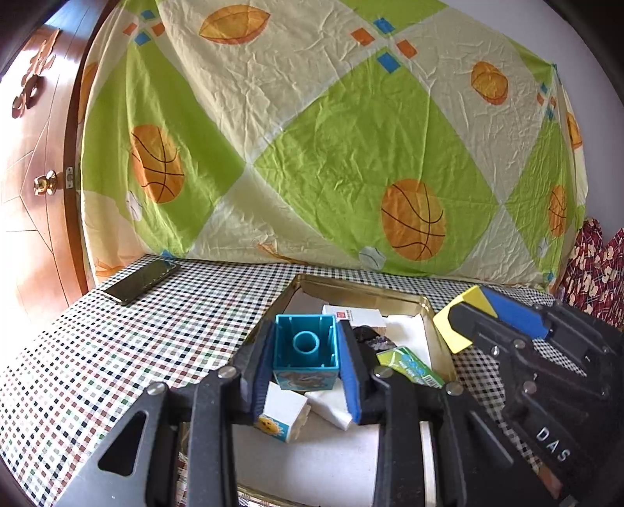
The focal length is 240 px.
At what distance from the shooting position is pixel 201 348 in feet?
0.82

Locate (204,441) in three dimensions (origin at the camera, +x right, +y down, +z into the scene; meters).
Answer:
(-0.026, 0.045, 0.045)

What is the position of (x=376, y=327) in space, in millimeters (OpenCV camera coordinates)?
(86, 74, 274)

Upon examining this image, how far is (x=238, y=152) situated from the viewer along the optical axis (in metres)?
0.39

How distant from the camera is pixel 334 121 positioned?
1.151ft

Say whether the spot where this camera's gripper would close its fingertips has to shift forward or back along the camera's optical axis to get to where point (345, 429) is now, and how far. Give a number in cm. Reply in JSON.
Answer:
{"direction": "forward", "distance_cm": 3.4}

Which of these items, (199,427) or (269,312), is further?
(269,312)

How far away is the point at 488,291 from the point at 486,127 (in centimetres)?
47.6

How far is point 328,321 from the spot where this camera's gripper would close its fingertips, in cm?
1.6

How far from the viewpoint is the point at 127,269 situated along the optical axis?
0.40m

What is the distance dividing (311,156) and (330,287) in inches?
8.75

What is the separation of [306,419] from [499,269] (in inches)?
23.39

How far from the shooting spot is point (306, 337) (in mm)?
118

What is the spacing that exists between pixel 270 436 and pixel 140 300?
0.965 feet

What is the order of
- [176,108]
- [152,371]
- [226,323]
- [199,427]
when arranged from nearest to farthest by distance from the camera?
[199,427]
[152,371]
[226,323]
[176,108]

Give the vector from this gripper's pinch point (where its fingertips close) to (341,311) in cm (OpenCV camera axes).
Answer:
(4.6, 2.2, 16.6)

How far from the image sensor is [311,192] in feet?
1.35

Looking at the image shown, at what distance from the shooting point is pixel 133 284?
13.38 inches

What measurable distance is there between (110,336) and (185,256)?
249 mm

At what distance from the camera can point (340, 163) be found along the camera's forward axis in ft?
1.26

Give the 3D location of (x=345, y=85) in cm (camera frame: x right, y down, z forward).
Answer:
(7.0, -31.6, 32.5)

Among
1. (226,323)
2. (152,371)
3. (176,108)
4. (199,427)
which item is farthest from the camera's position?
(176,108)

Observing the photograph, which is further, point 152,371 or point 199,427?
point 152,371

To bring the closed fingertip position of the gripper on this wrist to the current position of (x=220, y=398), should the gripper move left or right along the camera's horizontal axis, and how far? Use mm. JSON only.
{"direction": "left", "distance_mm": 26}

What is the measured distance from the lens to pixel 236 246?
45.9cm

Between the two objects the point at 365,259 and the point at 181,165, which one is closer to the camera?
the point at 181,165

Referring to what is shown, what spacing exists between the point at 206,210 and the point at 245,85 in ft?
0.81
